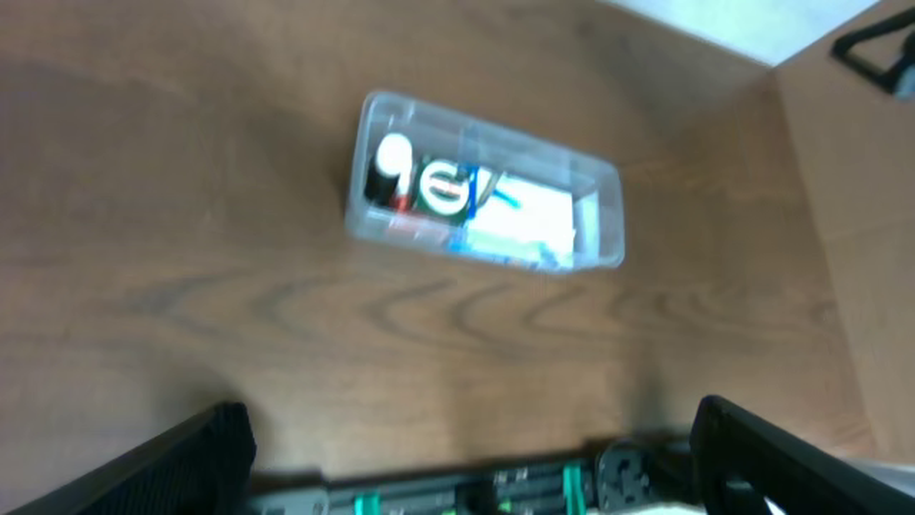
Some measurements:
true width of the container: 151 mm
